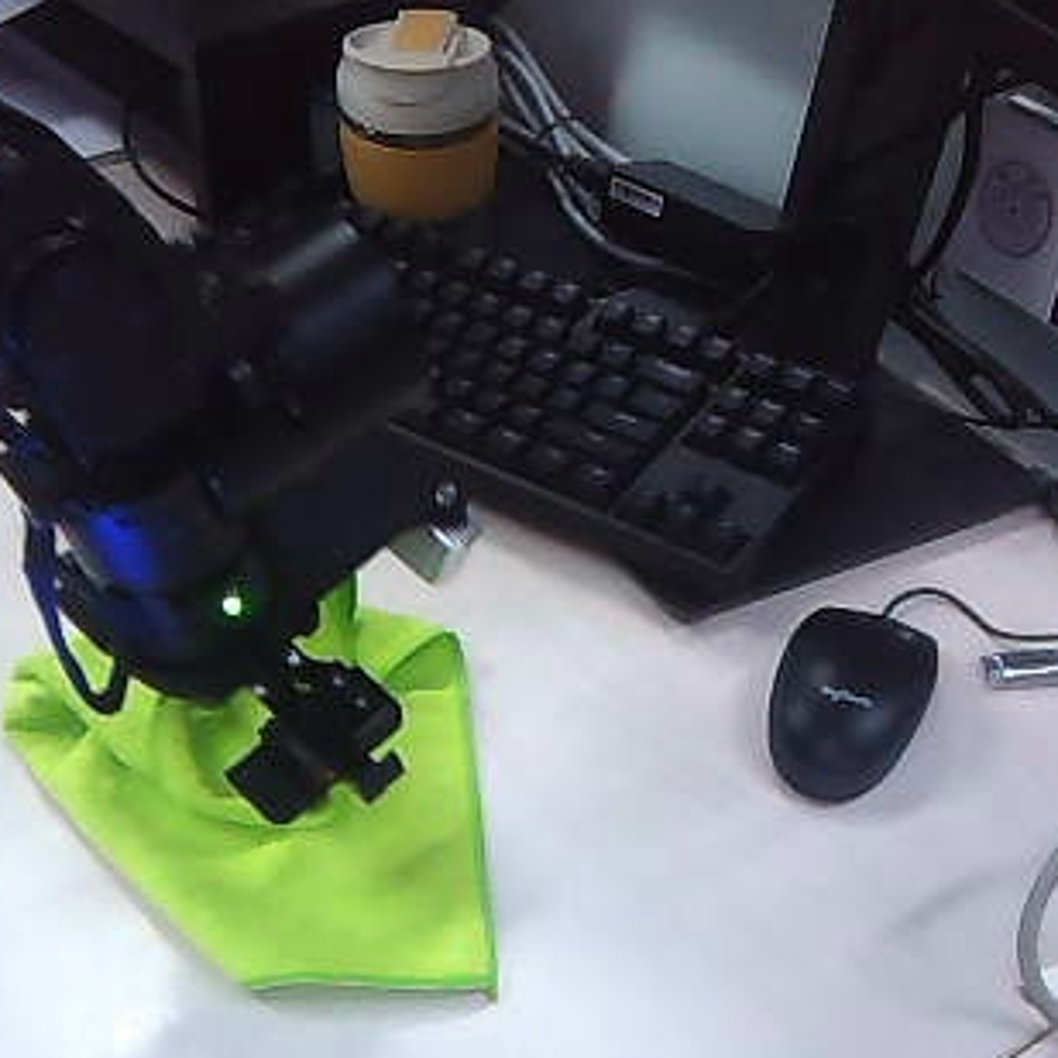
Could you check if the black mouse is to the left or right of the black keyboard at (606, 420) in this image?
right

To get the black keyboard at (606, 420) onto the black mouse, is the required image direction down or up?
down

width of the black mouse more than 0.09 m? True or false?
false

